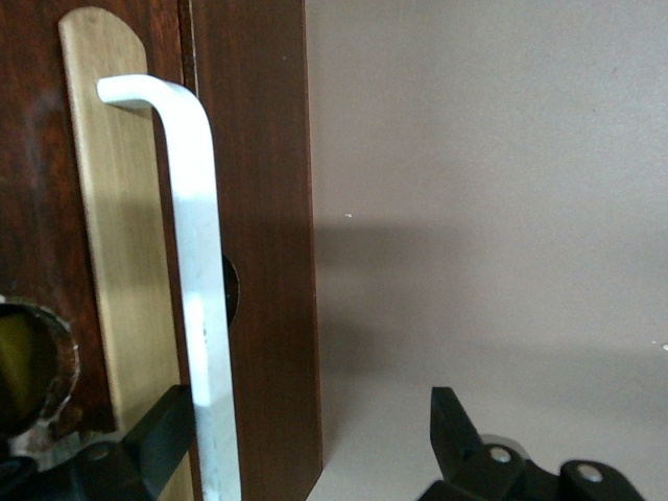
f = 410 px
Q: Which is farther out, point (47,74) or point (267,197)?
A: Point (267,197), it's more distant.
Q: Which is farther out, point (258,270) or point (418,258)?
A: Point (418,258), it's more distant.
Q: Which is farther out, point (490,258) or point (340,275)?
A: Point (340,275), it's more distant.
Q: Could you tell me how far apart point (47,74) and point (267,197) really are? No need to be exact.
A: That's roughly 0.12 m.
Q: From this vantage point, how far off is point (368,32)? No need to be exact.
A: About 0.24 m.
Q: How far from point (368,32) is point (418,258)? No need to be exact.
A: They're about 0.14 m apart.
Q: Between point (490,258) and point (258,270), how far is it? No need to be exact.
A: roughly 0.13 m
